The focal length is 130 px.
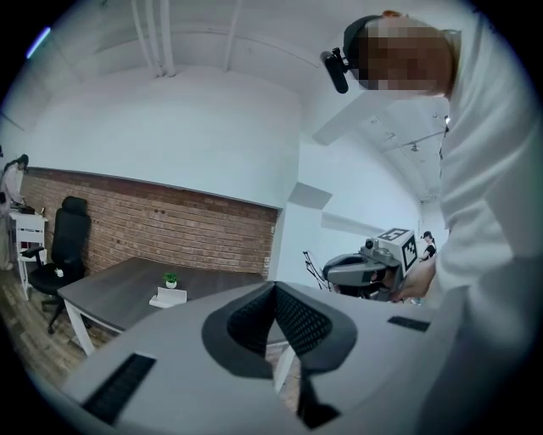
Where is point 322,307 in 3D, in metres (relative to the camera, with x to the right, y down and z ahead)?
(0.030, 0.052, 0.063)

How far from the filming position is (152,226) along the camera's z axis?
913 millimetres

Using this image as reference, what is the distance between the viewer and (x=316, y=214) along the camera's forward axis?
1.248m

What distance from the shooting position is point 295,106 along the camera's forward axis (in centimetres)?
134.4

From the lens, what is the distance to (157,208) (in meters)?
0.936

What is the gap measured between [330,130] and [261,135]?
66.6cm

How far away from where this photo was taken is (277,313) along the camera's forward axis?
0.319 feet

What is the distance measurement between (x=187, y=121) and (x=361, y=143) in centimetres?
257.5

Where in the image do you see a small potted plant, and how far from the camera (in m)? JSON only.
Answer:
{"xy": [170, 279], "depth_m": 0.599}

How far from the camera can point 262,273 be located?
1.236m

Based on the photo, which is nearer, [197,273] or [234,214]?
[197,273]

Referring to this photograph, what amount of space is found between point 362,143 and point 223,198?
2.445 m

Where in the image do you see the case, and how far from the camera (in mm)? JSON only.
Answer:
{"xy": [168, 297], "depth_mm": 500}

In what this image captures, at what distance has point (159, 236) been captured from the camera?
935 millimetres

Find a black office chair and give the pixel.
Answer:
[63, 246]

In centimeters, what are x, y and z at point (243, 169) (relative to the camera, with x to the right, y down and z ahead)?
(-24.5, -43.7, 108.6)

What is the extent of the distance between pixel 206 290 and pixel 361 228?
2034 millimetres

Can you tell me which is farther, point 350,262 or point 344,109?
point 344,109

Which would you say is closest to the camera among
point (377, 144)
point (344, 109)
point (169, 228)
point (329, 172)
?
point (344, 109)

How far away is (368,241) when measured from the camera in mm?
229
